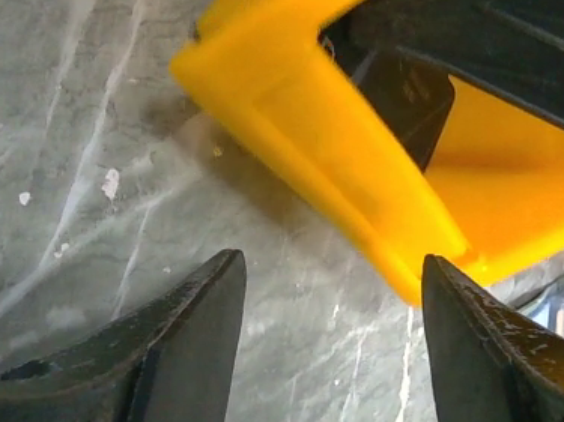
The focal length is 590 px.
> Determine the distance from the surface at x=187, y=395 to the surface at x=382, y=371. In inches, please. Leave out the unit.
5.6
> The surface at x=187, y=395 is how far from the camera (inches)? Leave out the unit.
4.1
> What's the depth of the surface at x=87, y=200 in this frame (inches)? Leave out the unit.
5.6
